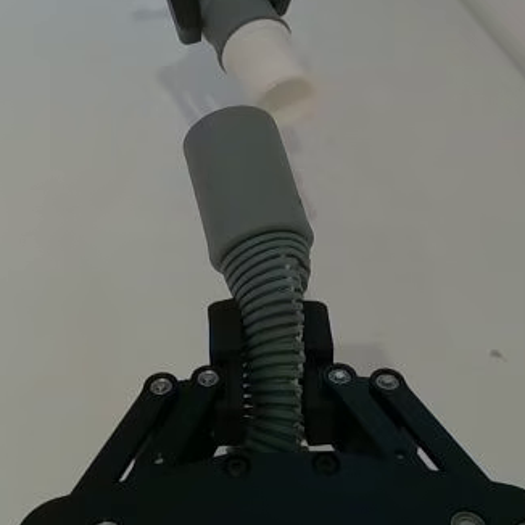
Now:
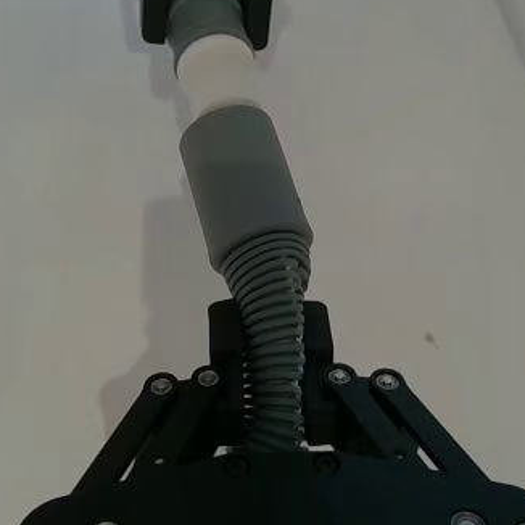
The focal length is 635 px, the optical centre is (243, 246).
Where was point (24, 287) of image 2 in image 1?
[97, 365]
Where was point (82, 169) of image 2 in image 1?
[133, 266]
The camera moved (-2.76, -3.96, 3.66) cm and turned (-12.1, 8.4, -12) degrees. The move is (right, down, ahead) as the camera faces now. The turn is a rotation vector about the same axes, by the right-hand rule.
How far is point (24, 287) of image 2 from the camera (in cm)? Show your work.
In image 1: (97, 365)
Lens distortion: small
Corrected for the turn = (97, 365) rotated by (12.1, -8.4, 12) degrees = (-11, 189)
Disparity in y = 189 - 287 = -98 px
Pixels from centre = 189 - 246 = -57 px
Depth = (focal length × move down - pixels from centre × move ahead) / disparity = (635 × (-3.96) - (-57) × 3.66) / (-98) = (-2514.6 - (-208.62)) / (-98) = -2305.98 / (-98) = 23.5 cm
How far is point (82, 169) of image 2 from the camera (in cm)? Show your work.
In image 1: (133, 266)
Lens distortion: small
Corrected for the turn = (133, 266) rotated by (12.1, -8.4, 12) degrees = (44, 94)
Disparity in y = 94 - 169 = -75 px
Pixels from centre = 94 - 246 = -152 px
Depth = (focal length × move down - pixels from centre × move ahead) / disparity = (635 × (-3.96) - (-152) × 3.66) / (-75) = (-2514.6 - (-556.32)) / (-75) = -1958.28 / (-75) = 26.1 cm
